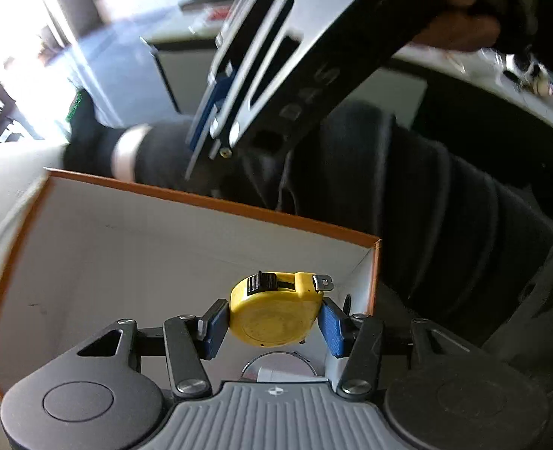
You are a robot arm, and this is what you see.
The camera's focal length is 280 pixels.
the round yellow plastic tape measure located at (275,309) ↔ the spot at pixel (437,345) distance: 2.7 in
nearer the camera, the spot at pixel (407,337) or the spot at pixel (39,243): the spot at pixel (407,337)
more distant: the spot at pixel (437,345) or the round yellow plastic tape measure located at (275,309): the round yellow plastic tape measure located at (275,309)
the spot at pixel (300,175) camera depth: 8.1 in
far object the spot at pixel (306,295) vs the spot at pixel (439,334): the spot at pixel (306,295)
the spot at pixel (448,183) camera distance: 7.7 in
